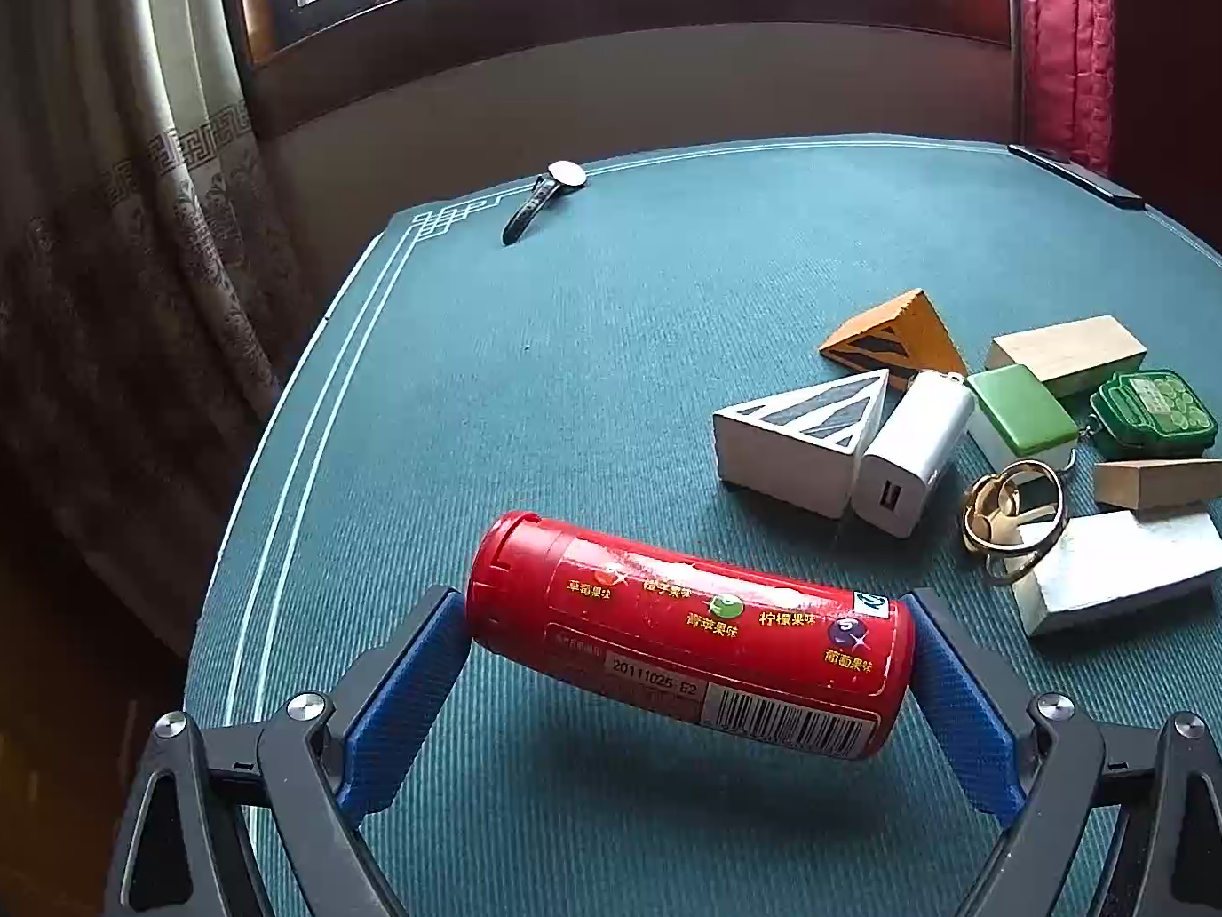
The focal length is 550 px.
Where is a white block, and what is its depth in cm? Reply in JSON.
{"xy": [793, 444], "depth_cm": 14.8}
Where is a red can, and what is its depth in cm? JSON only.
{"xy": [700, 641], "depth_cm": 9.4}
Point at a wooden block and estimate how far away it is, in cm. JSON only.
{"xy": [1069, 356], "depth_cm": 18.4}
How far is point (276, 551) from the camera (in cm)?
16.9
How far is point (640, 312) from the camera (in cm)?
25.4
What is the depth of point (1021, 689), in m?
0.071
